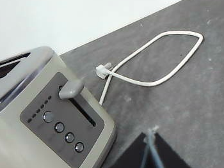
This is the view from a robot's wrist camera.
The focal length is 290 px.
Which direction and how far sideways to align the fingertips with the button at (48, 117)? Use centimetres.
Left 13.0 centimetres.
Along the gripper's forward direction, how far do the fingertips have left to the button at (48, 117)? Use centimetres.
20.1 centimetres.
